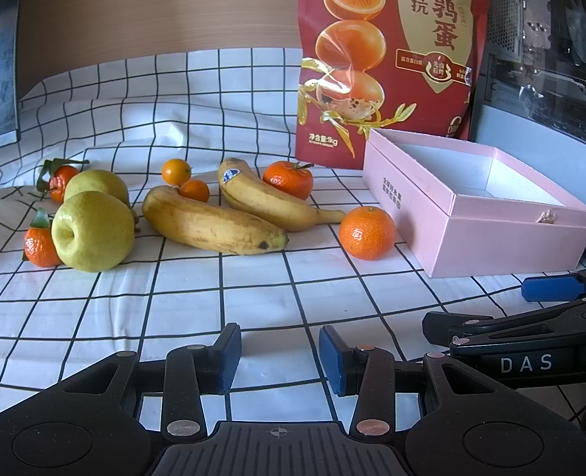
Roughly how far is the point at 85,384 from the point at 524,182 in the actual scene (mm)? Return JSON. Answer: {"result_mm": 437}
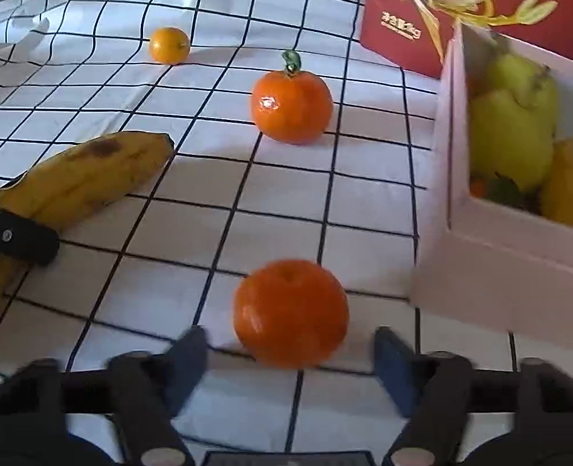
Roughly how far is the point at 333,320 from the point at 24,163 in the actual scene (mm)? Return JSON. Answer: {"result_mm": 225}
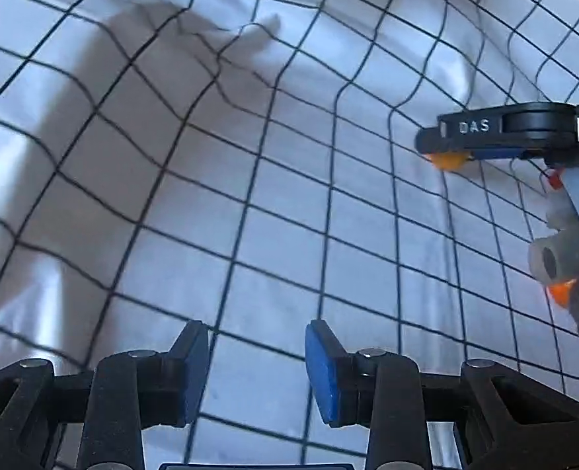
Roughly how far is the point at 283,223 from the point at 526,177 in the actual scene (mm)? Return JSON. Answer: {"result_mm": 291}
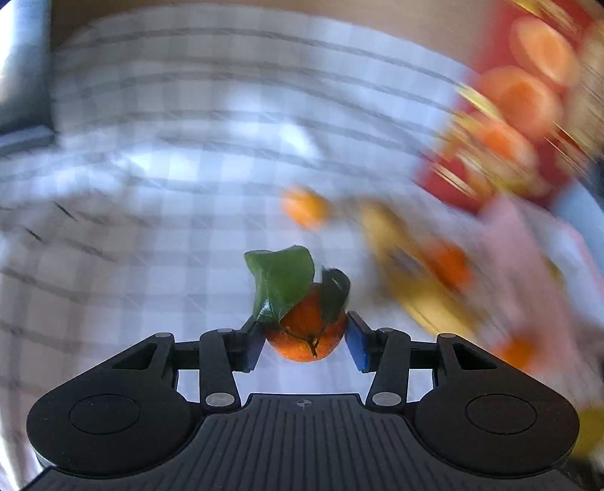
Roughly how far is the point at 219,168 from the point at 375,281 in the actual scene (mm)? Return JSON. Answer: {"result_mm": 168}
